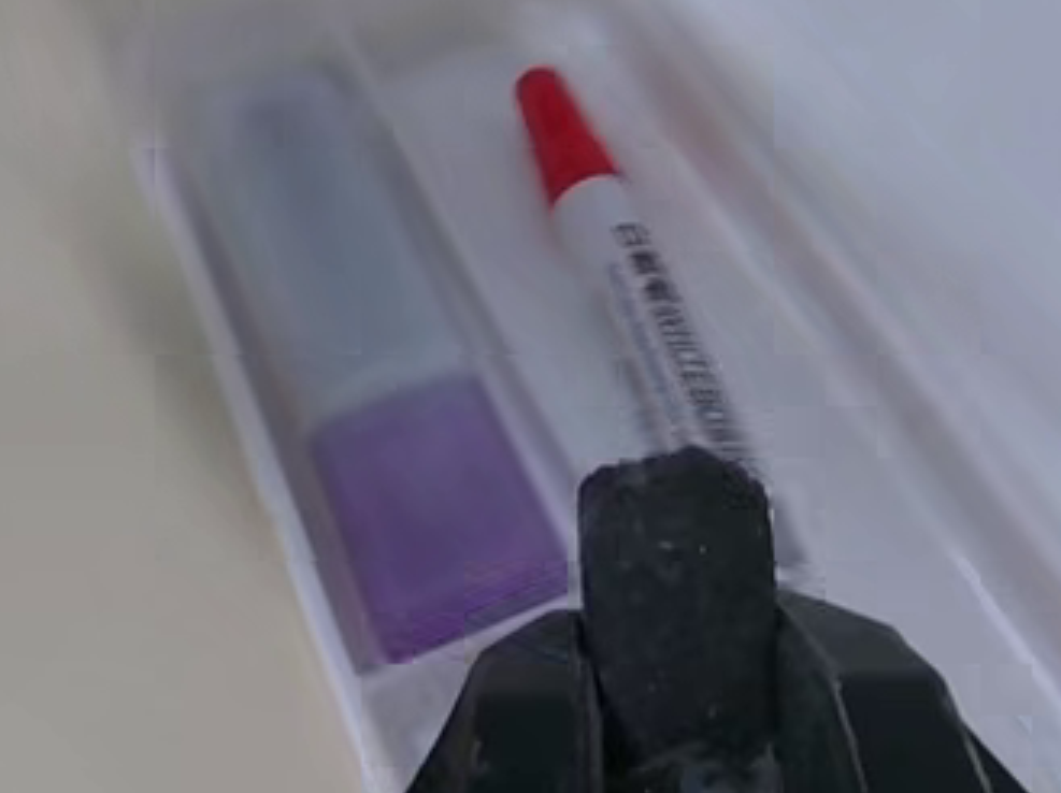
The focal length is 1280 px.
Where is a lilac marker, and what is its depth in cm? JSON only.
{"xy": [449, 539], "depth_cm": 16.5}
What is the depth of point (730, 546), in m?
0.091
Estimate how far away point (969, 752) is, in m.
0.073
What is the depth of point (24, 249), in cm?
21.1
